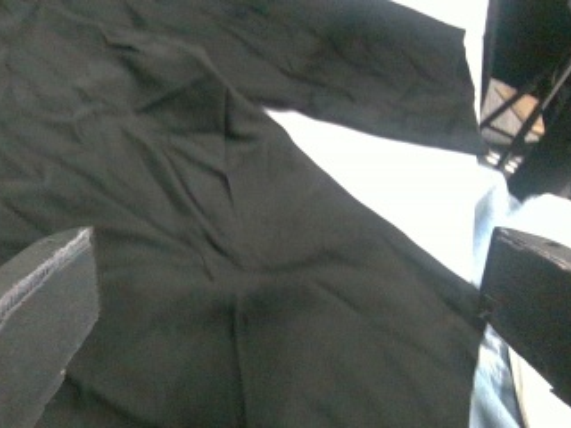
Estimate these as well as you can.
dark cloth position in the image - (190, 222)
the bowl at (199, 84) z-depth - no bowl visible
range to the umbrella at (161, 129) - not in this picture
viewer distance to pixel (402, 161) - 0.263 meters
